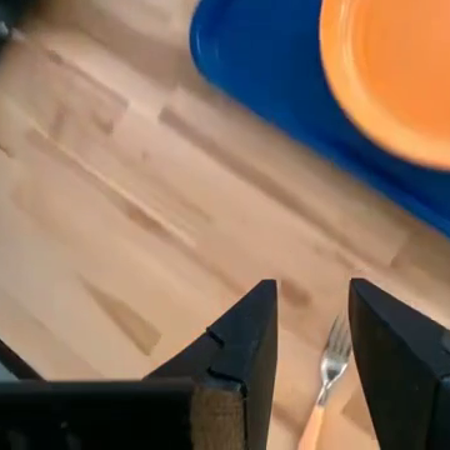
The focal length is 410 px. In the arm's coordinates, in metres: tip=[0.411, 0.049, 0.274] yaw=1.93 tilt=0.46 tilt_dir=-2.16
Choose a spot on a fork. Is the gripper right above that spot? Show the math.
Fork: pixel (329, 381)
Going straight down, the gripper lands at: (374, 250)
Error right in the image ≈ -0.042 m
Error up in the image ≈ -0.126 m
Image right, in the arm's axes = (cos(yaw), sin(yaw)) = (cos(1.93), sin(1.93)) = (-0.352, 0.936)
Image up, in the arm's axes = (-sin(yaw), cos(yaw)) = (-0.936, -0.352)
Move = error right × image right + error up × image up = -0.042 × (-0.352, 0.936) + (-0.126) × (-0.936, -0.352) = (0.133, 0.005) m
New position = tip + move = (0.411, 0.049) + (0.133, 0.005) = (0.544, 0.054) m
Length of the move = √(0.133² + 0.005²) = 0.133 m
Lined up (within 0.02 m)? 0.133 ≥ 0.02, so no
